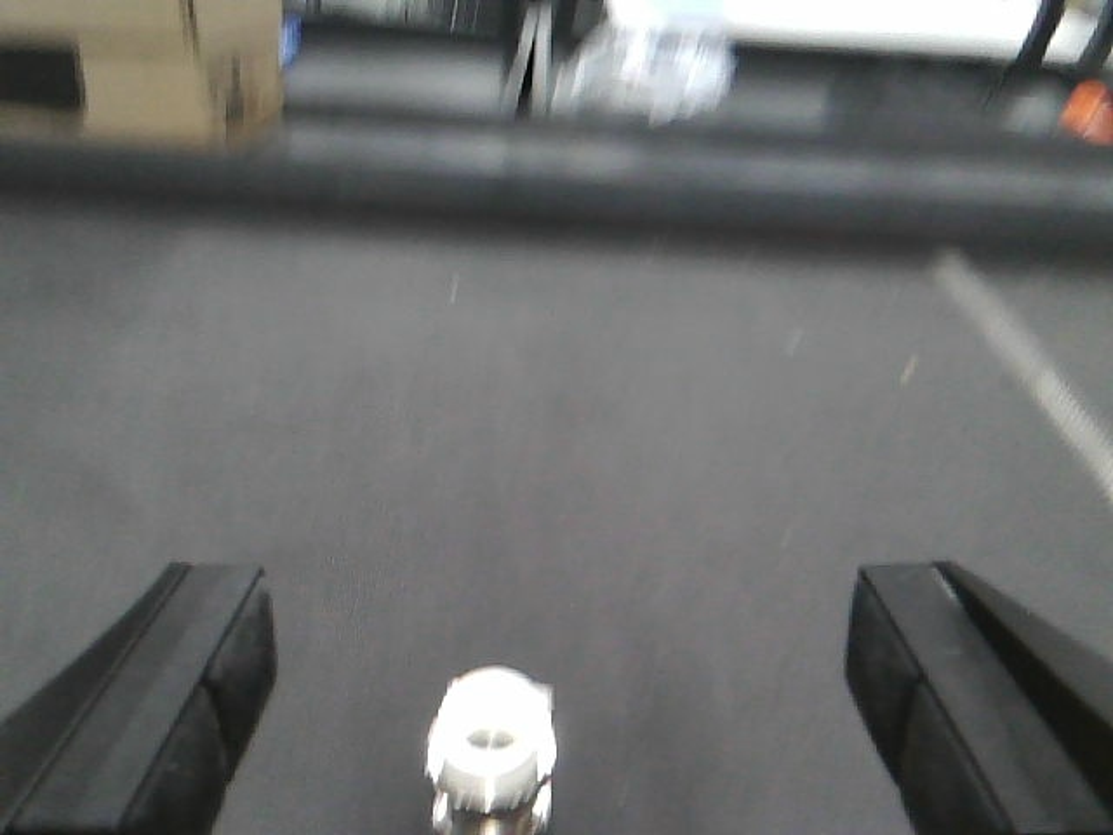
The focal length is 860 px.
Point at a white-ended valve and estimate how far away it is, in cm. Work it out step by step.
Position in the image: (493, 740)
Edges: (428, 750), (555, 750)
Size in pixels = 555 - 428 = 127 px
True size: about 4.9 cm
Depth = focal length * true size / size in pixels = 860 * 4.9 / 127 = 33.2 cm
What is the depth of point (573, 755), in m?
0.429
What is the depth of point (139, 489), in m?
0.555
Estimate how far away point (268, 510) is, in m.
0.546
